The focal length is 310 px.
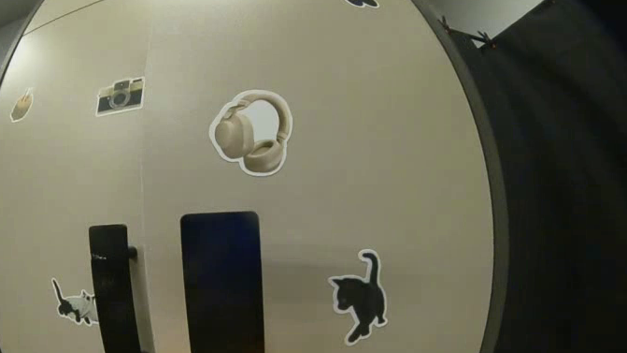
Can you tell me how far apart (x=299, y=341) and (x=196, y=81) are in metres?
0.185

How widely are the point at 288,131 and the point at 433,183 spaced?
97 millimetres

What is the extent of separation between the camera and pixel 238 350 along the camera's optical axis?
9.2 centimetres

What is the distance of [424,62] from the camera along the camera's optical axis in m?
0.209

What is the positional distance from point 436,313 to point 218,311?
0.144 m

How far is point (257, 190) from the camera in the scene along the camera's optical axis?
0.519 ft

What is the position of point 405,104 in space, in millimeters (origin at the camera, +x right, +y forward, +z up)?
(64, 192, 56)

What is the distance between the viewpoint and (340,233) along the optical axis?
0.161 m

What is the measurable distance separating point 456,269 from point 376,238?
6.7cm

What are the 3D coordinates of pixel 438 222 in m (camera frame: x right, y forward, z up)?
(0.081, 0.177, -0.028)

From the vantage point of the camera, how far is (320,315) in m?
0.149

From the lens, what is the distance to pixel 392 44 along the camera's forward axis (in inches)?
8.15

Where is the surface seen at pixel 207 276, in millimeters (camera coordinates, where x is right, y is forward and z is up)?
(-37, 97, -41)

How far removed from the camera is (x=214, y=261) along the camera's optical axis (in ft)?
0.327

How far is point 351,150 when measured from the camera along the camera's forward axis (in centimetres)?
17.4

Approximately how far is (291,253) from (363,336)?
0.241ft

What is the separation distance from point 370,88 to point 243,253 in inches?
5.72

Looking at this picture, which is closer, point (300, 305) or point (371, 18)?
point (300, 305)

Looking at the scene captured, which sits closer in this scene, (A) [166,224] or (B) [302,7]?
(A) [166,224]

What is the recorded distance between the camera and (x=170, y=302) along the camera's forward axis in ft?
0.440
